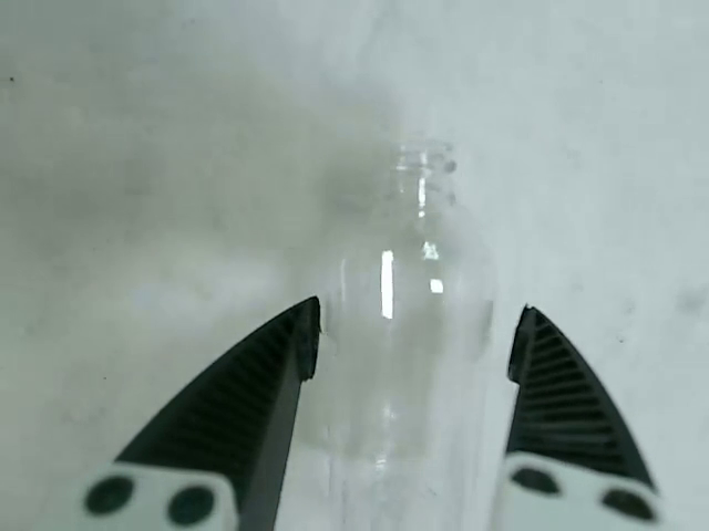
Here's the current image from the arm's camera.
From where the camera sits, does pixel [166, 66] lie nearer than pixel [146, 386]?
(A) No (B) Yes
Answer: (B)
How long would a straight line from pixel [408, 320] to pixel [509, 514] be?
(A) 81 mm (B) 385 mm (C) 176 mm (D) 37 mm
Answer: (A)
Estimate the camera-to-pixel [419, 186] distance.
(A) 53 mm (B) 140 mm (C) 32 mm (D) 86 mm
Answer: (B)
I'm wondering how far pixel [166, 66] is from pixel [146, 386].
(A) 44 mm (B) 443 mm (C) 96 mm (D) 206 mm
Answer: (C)
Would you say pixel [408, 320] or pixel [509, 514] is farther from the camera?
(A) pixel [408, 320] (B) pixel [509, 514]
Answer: (A)
